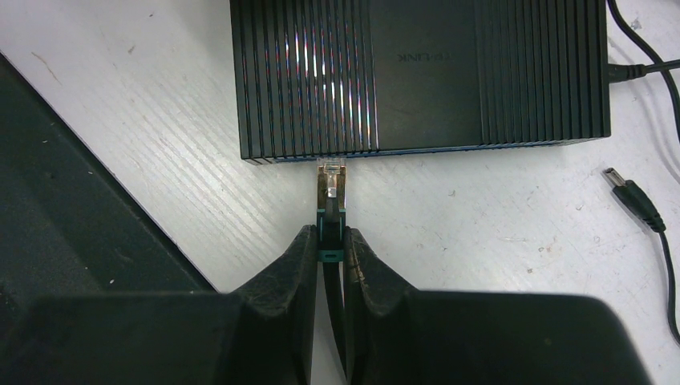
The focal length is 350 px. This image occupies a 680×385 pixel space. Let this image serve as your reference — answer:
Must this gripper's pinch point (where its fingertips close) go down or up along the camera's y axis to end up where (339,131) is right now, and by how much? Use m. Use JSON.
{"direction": "up", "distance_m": 0.041}

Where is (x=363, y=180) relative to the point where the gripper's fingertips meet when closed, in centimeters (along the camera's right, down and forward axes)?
(1.5, -2.3, 0.5)

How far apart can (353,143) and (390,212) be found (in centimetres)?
4.2

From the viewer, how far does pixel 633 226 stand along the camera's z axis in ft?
0.53

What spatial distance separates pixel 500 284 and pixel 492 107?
0.264ft

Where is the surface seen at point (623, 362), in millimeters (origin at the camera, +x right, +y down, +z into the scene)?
(25, 15, 30)

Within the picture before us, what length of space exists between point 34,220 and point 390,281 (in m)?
0.15

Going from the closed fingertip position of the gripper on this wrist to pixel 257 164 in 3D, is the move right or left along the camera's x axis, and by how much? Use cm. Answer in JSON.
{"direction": "left", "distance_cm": 3.1}

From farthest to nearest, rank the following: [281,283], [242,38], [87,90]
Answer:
1. [87,90]
2. [242,38]
3. [281,283]

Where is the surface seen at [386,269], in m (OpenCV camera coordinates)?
(0.014, 0.021, 0.096)

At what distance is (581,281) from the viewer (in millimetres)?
160

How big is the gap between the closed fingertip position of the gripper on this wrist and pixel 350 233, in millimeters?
19

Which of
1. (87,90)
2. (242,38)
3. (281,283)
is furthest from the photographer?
(87,90)

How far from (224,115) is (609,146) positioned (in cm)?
17.5

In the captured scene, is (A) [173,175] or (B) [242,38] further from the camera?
(A) [173,175]

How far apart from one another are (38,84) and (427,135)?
16.4 cm

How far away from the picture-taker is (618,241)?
0.16 meters

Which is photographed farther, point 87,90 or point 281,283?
point 87,90

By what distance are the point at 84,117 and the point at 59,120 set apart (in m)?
0.01

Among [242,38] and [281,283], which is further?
[242,38]

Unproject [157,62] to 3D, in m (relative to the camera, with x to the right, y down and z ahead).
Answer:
(-0.077, -0.056, 0.149)

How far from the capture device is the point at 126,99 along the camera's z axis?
148 millimetres

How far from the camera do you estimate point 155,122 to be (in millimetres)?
149

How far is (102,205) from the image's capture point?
0.488 feet

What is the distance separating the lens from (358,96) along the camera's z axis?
0.417 feet

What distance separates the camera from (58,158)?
0.483ft

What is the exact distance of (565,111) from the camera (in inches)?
5.24
